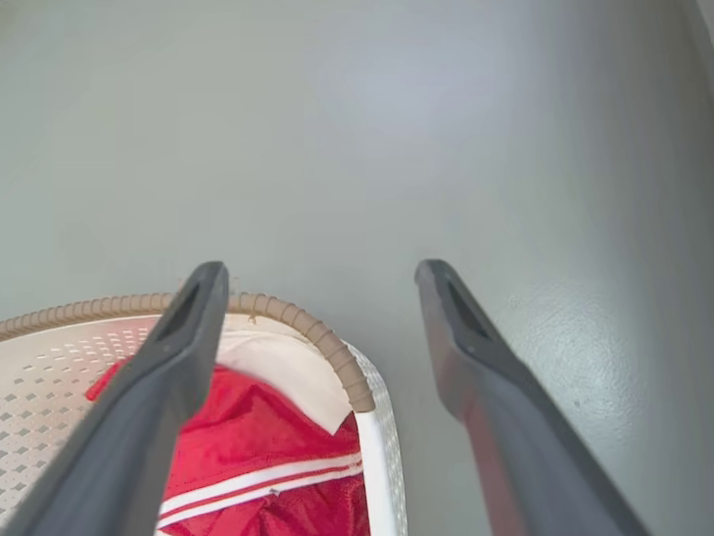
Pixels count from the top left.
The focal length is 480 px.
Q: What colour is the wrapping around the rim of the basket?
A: Brown.
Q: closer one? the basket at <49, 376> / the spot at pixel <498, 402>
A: The spot at pixel <498, 402>.
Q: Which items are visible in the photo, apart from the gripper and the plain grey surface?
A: A basket and some fabric.
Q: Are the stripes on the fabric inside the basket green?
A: No, the stripes are white.
